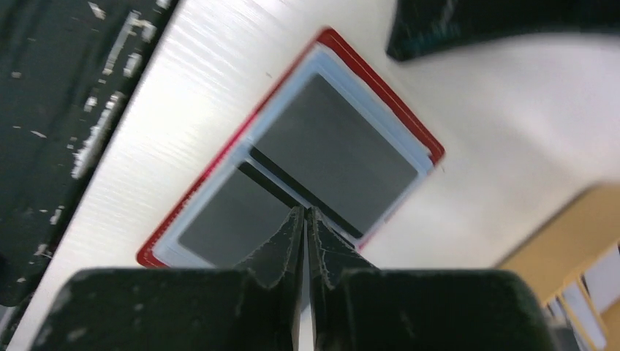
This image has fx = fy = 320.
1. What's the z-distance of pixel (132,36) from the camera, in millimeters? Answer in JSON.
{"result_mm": 143}
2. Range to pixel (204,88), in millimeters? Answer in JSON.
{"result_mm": 156}
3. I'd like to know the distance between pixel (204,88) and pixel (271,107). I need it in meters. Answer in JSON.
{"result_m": 0.034}
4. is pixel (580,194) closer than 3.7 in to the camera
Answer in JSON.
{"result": false}
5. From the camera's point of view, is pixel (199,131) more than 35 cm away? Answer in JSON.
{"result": false}
